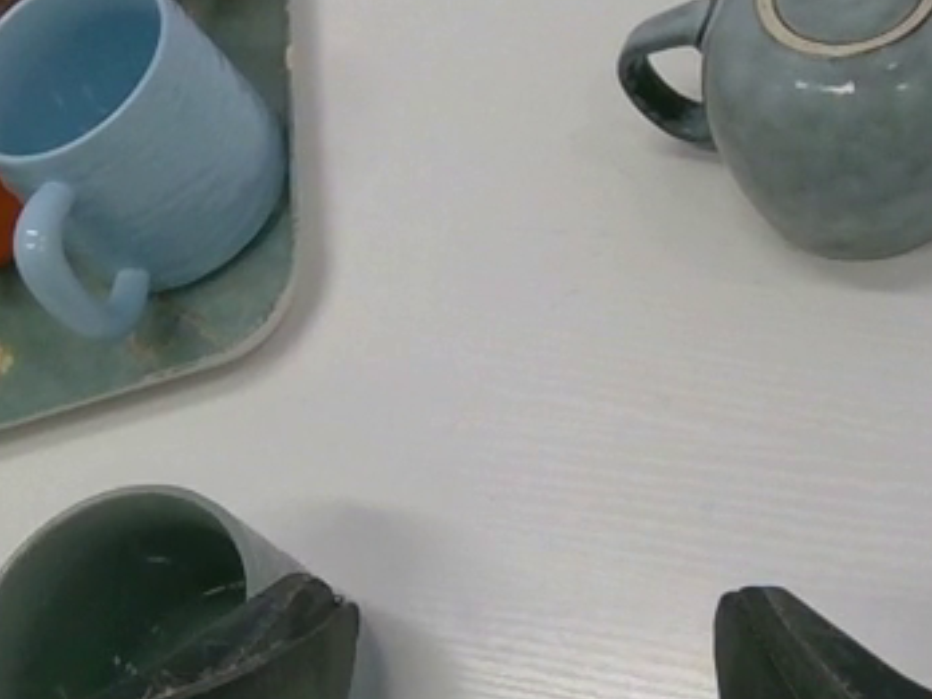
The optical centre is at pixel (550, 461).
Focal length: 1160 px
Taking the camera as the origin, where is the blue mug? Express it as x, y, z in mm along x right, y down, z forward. (-151, -116, 405)
